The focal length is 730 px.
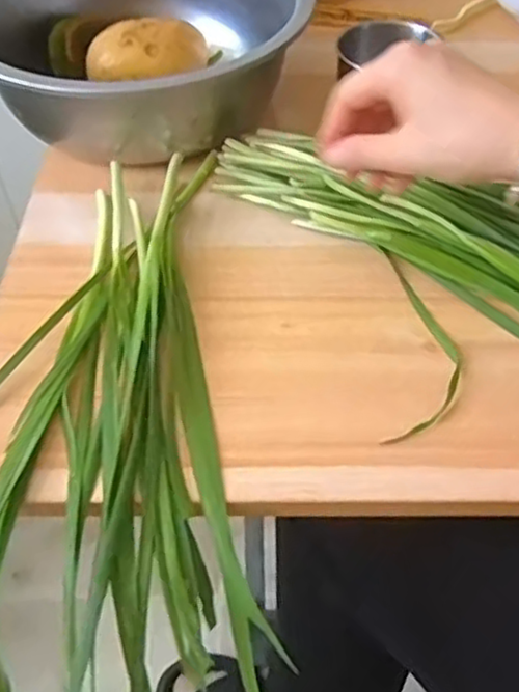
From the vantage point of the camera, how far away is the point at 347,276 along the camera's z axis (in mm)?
445

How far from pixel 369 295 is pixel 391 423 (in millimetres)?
91

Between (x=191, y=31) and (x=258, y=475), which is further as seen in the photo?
(x=191, y=31)

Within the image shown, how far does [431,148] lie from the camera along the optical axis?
13.07 inches

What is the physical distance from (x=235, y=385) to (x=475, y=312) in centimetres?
14.9

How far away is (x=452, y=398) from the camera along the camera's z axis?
39.0cm

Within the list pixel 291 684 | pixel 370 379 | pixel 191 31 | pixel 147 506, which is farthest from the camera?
pixel 291 684

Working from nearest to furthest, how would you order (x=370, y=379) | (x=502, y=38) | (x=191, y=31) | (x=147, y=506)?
(x=147, y=506), (x=370, y=379), (x=191, y=31), (x=502, y=38)

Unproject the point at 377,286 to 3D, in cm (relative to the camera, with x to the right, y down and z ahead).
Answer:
(7.1, -3.6, 43.9)

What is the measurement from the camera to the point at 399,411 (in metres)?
0.383

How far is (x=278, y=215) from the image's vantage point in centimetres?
47.3

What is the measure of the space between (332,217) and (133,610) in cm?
25.4

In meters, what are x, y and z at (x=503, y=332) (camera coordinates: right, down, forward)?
(0.140, -0.008, 0.416)

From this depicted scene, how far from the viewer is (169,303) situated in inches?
16.54

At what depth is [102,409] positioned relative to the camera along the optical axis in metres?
0.383

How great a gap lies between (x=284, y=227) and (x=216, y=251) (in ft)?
0.156

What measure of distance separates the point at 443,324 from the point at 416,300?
0.022m

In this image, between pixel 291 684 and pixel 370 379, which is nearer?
pixel 370 379

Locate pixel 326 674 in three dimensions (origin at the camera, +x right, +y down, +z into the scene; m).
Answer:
(0.062, 0.301, 0.699)

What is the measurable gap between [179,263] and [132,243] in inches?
1.23

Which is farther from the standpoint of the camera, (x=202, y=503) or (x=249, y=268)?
(x=249, y=268)

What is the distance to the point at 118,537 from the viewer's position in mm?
346

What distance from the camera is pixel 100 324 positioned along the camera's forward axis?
411 mm
